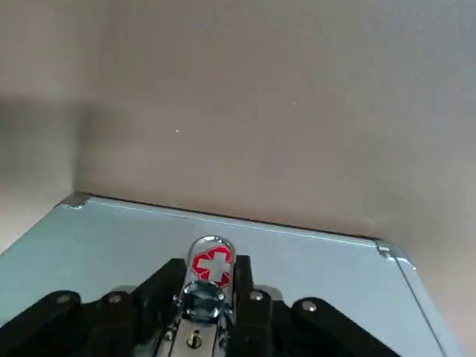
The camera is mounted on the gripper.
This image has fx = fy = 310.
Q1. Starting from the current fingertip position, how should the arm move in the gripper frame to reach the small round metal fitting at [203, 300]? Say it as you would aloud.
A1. zero inches to the left, zero inches down, one inch back

